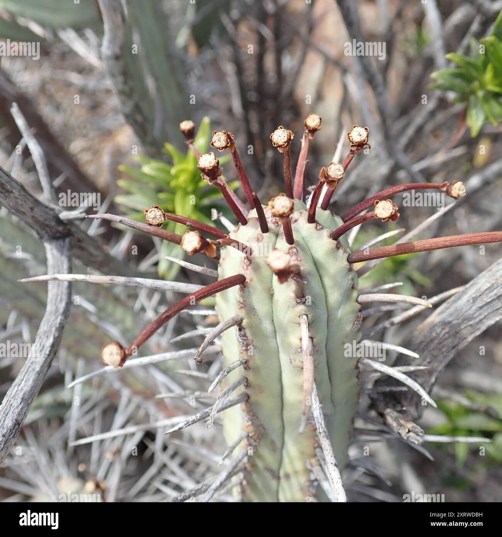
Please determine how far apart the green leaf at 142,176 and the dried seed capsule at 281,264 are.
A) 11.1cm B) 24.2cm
A)
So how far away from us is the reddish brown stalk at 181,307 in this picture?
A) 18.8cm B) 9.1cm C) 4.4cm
A)
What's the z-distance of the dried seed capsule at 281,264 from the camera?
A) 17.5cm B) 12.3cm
A)
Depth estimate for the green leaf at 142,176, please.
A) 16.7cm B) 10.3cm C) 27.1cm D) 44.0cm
C)
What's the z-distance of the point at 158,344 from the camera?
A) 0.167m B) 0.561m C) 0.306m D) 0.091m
C)
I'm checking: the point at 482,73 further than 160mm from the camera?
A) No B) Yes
B)
